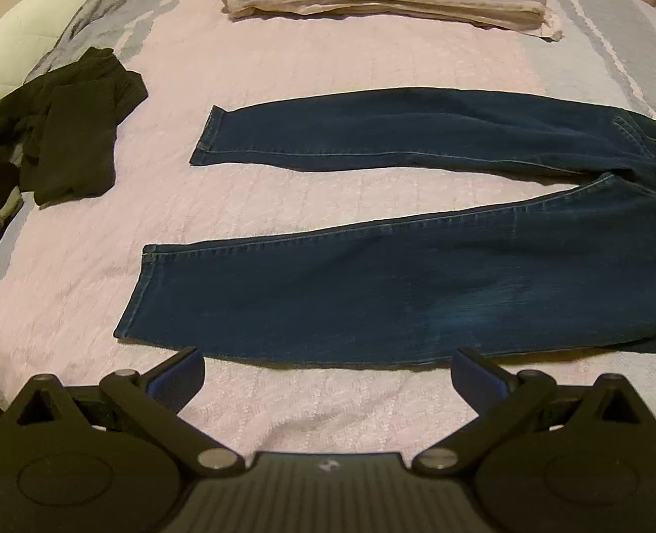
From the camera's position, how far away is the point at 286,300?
0.387 metres

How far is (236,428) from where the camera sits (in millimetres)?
335

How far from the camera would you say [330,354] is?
0.357 m

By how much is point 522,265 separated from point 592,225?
0.126 metres

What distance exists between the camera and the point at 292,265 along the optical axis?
1.330 feet

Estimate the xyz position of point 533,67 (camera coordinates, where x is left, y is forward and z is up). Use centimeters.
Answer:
(-39.1, 56.8, 38.7)

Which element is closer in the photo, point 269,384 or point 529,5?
point 269,384

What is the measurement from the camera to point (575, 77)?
552 mm

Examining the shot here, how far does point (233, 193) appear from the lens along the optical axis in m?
0.482

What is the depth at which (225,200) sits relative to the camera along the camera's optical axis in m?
0.478

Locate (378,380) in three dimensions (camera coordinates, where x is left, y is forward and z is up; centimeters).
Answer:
(-4.8, 34.8, -10.9)

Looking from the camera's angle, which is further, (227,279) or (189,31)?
(189,31)

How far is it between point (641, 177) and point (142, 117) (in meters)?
0.848

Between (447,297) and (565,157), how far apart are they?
0.944 feet

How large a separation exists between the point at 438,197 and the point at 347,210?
11.5 cm

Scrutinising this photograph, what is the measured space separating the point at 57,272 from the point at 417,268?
0.493 meters

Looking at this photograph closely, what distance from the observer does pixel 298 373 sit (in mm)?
358

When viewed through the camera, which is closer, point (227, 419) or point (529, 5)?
point (227, 419)

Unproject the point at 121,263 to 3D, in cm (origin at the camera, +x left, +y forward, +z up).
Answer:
(27.3, 44.3, 0.6)

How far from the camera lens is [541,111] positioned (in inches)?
19.48

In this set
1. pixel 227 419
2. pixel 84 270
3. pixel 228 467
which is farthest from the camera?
pixel 84 270

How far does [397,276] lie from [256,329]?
0.512 feet

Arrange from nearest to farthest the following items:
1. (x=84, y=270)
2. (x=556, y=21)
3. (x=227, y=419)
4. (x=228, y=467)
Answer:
(x=228, y=467), (x=227, y=419), (x=84, y=270), (x=556, y=21)
